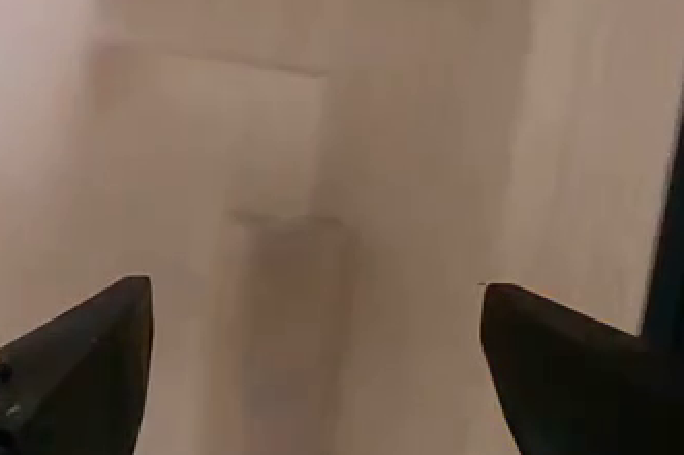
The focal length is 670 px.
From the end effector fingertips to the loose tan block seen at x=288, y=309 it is 36 mm.
